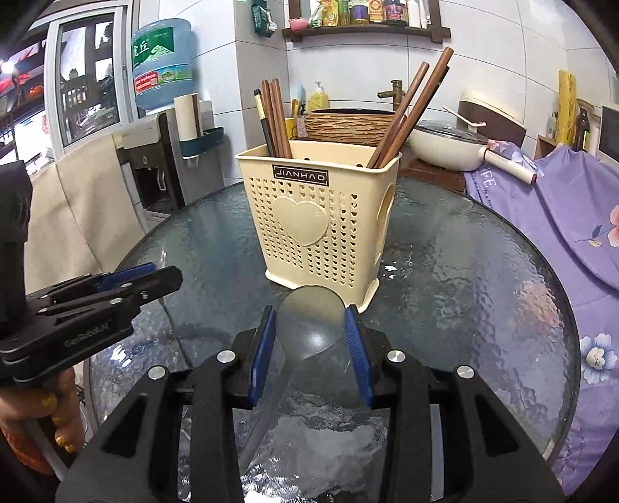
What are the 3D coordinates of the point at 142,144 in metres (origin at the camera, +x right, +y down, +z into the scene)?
(-0.639, -0.401, 0.679)

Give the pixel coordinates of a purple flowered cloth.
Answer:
(561, 217)

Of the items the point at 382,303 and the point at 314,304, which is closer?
the point at 314,304

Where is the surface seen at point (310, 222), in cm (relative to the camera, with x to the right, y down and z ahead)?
(0.1, -2.4, 20.3)

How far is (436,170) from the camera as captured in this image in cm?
62.1

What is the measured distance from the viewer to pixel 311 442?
14.3 centimetres

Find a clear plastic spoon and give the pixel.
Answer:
[310, 321]

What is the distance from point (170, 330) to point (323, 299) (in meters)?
0.207

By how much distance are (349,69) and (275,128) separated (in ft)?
3.190

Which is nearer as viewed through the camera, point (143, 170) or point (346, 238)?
point (346, 238)

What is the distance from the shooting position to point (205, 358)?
0.207m

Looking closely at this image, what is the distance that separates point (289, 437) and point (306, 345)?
10.5 centimetres

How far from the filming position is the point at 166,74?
0.573 m

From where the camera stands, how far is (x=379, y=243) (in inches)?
8.30

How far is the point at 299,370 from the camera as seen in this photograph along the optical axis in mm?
198

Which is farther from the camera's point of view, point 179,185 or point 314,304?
point 179,185

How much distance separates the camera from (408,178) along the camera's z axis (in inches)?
22.41

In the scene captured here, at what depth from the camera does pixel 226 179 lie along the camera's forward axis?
1.006m

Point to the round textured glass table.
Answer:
(464, 271)

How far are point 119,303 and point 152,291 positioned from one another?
41mm
